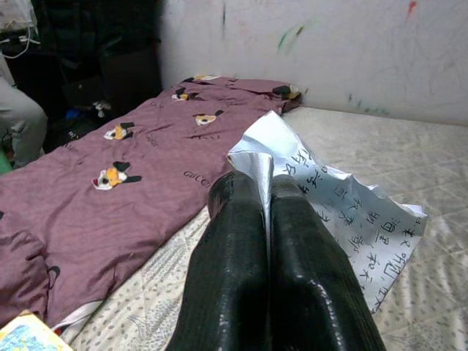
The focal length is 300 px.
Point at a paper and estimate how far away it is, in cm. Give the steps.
Pixel: (379, 230)
Opposite edges: (261, 117), (403, 267)
Size in pixels = √((403 − 261)² + (267 − 117)²) = 207 px
Physical size ≈ 7.3 cm
Depth = focal length × physical size / size in pixels = 300 × 7.3 / 207 = 10.6 cm
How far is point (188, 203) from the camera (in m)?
0.721
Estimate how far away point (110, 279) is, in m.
0.535
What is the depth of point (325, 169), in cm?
10.6
